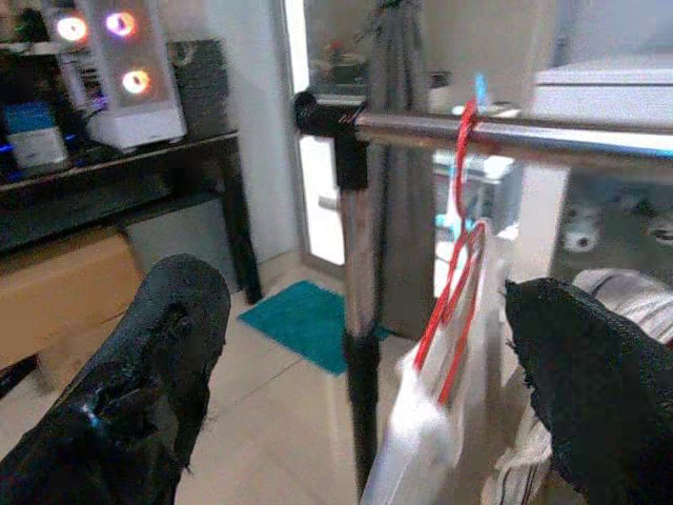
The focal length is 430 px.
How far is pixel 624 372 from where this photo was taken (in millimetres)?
67

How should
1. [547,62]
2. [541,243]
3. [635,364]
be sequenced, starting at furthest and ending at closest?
1. [547,62]
2. [541,243]
3. [635,364]

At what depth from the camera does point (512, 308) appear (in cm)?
10.3

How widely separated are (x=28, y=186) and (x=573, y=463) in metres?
1.31

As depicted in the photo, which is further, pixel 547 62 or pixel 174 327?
pixel 547 62

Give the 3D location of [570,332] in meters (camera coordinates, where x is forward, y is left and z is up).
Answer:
(0.082, -0.046, -0.017)

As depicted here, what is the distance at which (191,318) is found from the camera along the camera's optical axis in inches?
3.13

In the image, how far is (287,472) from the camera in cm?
99.5

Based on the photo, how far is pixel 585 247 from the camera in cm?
67.6

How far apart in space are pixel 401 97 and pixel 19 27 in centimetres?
112.5

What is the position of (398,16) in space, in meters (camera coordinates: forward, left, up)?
(0.954, -0.145, 0.529)

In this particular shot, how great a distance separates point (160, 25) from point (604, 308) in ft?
4.50

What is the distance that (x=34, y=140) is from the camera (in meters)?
1.15

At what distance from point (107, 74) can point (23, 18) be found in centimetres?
38.0

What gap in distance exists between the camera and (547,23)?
2.886ft

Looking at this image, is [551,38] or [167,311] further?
[551,38]

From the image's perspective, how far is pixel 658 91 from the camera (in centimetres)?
50.1
